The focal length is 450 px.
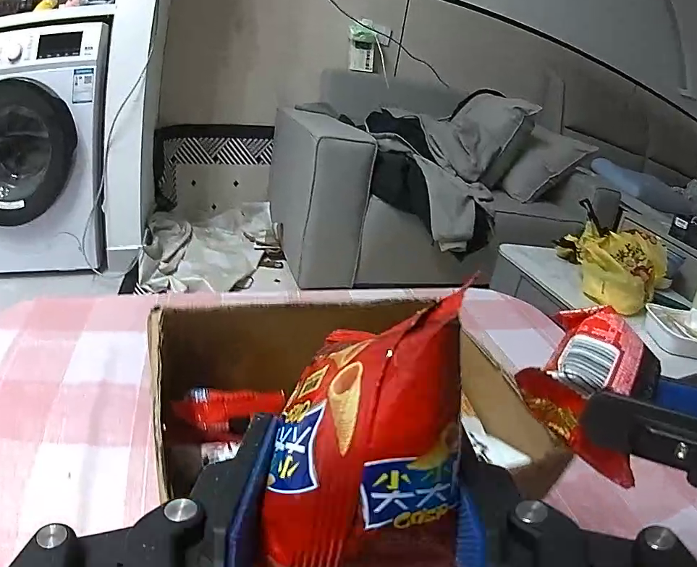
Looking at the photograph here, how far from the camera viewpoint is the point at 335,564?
80 mm

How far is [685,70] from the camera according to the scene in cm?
348.3

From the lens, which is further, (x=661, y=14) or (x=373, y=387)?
(x=661, y=14)

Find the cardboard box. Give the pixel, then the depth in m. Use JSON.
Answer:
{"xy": [297, 334], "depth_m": 0.404}

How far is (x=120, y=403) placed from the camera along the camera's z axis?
436 mm

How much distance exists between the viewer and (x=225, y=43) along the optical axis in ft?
8.145

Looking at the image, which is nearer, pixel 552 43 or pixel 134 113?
pixel 134 113

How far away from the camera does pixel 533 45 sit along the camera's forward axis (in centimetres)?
296.5

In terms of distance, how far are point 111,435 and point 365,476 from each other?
0.414m

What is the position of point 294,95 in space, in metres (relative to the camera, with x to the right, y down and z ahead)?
(-0.357, -1.241, 2.738)

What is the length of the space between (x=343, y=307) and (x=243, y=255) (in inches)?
81.28

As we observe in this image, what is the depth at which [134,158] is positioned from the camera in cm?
188.7

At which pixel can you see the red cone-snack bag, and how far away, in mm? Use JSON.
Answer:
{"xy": [370, 436], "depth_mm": 83}

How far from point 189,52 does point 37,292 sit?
5.637 feet

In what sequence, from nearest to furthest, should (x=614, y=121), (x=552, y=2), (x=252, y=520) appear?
1. (x=252, y=520)
2. (x=552, y=2)
3. (x=614, y=121)

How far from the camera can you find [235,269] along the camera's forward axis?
2243 mm

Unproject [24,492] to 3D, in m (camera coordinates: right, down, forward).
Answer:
(-0.304, 0.188, 0.299)

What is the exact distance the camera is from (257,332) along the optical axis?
0.389 meters

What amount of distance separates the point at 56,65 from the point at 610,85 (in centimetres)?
414.8
